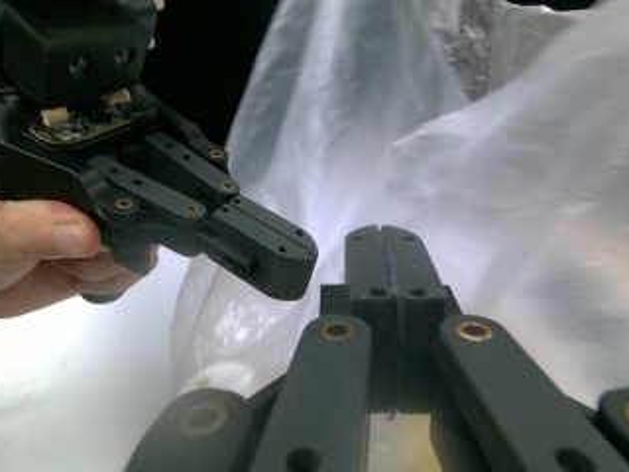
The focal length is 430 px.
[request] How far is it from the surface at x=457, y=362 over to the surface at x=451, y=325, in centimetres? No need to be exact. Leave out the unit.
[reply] 1
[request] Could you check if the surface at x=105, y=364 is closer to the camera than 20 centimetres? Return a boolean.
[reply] false
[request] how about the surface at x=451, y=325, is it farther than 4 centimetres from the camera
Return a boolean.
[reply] true
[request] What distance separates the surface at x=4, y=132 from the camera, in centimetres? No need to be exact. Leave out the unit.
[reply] 16
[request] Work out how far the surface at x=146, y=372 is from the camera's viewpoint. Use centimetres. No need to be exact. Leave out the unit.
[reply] 36
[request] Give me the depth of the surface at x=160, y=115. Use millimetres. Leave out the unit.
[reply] 192
